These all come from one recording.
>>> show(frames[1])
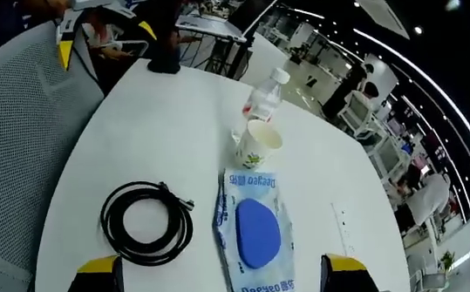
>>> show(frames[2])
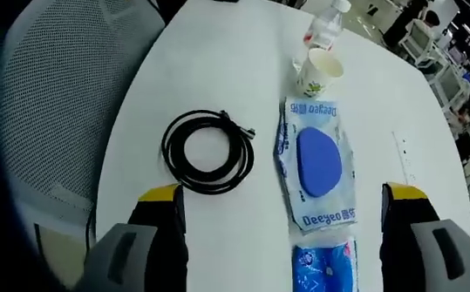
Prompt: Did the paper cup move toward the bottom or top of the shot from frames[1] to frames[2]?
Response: Top

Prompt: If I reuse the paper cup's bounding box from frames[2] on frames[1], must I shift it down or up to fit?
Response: Down

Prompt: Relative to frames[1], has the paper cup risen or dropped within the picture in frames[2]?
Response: Risen

